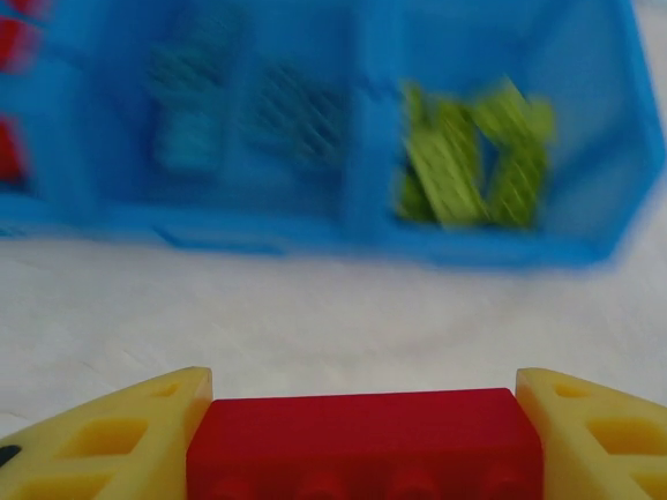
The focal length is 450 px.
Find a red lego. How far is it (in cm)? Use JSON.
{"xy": [459, 445], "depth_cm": 7.1}
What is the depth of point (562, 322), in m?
0.312
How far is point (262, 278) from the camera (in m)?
0.296
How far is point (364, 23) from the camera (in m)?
0.237
